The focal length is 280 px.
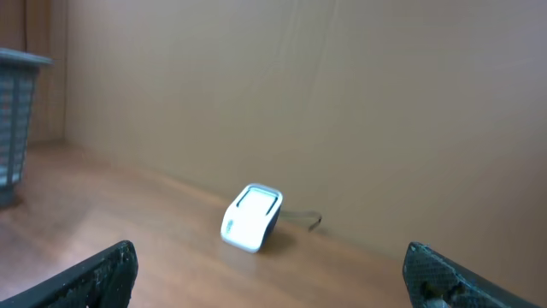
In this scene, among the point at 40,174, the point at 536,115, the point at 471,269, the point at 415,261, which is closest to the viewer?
the point at 415,261

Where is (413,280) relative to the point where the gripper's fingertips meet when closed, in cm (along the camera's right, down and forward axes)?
(4.6, 0.6, -0.6)

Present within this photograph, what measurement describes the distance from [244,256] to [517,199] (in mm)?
523

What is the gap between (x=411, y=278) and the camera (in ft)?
0.30

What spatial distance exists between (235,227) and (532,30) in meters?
0.64

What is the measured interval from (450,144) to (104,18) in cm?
99.7

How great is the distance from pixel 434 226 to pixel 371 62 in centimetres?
36.7

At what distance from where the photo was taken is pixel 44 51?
0.88 meters

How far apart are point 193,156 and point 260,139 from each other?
21.5 centimetres

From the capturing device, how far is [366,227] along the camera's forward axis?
2.056ft

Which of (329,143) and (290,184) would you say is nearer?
(329,143)

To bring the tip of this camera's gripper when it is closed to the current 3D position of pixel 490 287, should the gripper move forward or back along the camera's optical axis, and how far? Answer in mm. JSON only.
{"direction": "back", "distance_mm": 32}

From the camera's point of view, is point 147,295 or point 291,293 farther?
point 291,293

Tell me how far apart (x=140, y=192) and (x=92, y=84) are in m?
0.46

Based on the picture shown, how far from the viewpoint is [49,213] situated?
0.53 metres

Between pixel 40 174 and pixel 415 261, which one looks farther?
pixel 40 174

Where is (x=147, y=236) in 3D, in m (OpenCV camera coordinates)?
(-0.231, 0.156, 0.517)

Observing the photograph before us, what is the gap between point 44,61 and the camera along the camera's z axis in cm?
50.0

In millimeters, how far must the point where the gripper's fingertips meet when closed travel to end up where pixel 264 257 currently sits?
464

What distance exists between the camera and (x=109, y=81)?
34.14 inches

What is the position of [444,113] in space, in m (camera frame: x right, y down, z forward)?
(0.342, -0.078, 0.542)

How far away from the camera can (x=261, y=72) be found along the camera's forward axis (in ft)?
2.22

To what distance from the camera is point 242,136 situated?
2.358 feet

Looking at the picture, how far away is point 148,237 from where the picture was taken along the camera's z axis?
1.689 ft

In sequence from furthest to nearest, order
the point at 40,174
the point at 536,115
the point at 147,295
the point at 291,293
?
the point at 40,174 → the point at 536,115 → the point at 291,293 → the point at 147,295

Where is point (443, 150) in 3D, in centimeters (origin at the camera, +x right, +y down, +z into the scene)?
(34.5, -0.6, 55.1)

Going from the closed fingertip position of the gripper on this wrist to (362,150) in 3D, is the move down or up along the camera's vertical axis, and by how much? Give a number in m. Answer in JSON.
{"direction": "up", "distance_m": 0.041}
